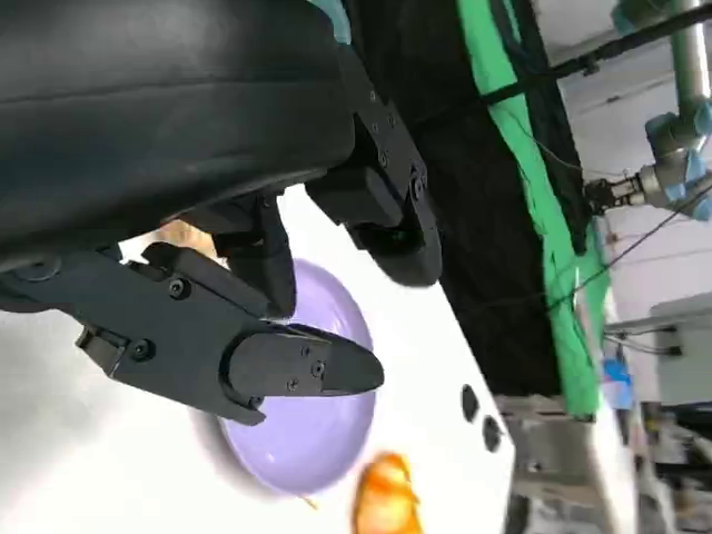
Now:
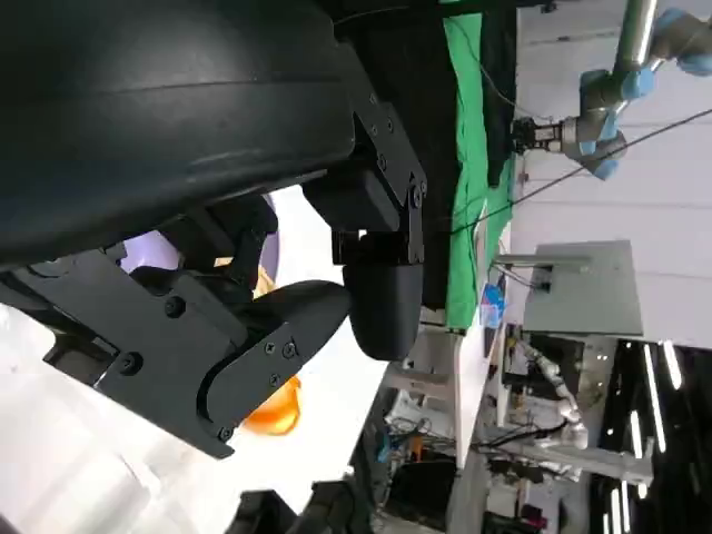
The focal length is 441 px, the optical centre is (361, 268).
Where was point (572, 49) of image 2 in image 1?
[625, 106]
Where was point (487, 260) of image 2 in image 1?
[597, 332]
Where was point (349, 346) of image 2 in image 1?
[464, 450]
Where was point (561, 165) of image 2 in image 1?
[649, 216]
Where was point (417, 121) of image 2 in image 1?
[485, 205]
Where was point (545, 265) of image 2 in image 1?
[666, 326]
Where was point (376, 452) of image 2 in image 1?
out of view
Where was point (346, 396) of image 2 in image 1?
[472, 511]
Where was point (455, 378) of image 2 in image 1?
[596, 476]
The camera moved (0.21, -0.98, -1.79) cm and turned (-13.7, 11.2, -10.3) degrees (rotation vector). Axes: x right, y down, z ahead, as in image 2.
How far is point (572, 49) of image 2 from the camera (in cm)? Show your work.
Same point in image 1: (625, 106)
Lens distortion: small
Corrected for the turn = (625, 106) rotated by (13.7, -11.2, 10.3) degrees = (573, 43)
Disparity in y = 43 − 49 = -6 px, too small to triangulate
Depth by eye ≈ 176.1 cm
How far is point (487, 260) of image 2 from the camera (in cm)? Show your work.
Same point in image 1: (597, 332)
Lens distortion: small
Corrected for the turn = (597, 332) rotated by (13.7, -11.2, 10.3) degrees = (489, 256)
Disparity in y = 256 − 260 = -4 px, too small to triangulate
Depth by eye ≈ 132.9 cm
